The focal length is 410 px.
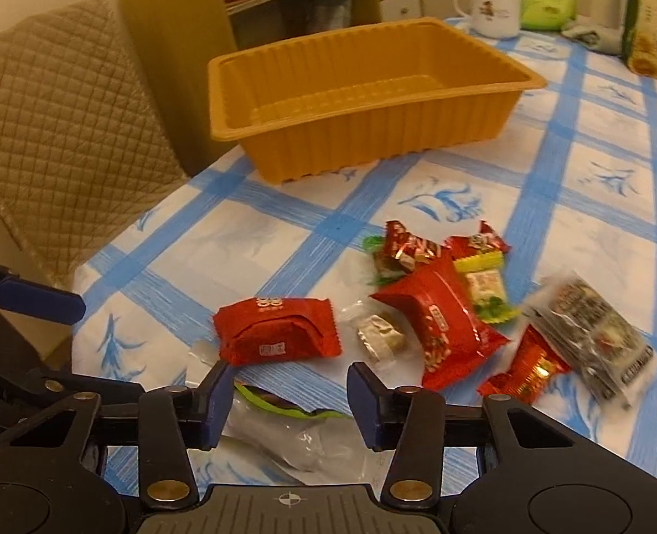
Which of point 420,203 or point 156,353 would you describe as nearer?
point 156,353

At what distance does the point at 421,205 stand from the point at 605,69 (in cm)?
45.7

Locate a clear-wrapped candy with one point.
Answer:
[381, 334]

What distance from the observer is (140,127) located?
2.802 ft

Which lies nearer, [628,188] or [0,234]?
[628,188]

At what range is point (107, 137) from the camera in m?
0.796

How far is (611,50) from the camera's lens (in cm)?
48.6

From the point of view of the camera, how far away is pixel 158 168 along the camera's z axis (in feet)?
3.054

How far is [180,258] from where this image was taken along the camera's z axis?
28.7 cm

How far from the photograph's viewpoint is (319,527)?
0.163ft

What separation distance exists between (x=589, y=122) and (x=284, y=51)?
1.116 feet

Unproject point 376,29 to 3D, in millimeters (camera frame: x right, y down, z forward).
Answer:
(60, -270, 415)

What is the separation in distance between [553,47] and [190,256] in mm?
611

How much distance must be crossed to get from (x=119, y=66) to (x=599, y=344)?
96.5 centimetres

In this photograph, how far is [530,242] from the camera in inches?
10.10

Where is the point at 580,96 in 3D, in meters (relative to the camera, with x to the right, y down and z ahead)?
(0.305, -0.200, 0.396)

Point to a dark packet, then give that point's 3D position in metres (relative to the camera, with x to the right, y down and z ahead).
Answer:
(589, 332), at (0.136, 0.033, 0.182)

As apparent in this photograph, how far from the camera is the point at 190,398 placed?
0.091 meters

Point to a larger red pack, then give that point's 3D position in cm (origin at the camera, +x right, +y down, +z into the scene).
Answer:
[443,325], at (5.5, 2.8, 19.1)

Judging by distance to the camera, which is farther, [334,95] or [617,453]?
[334,95]
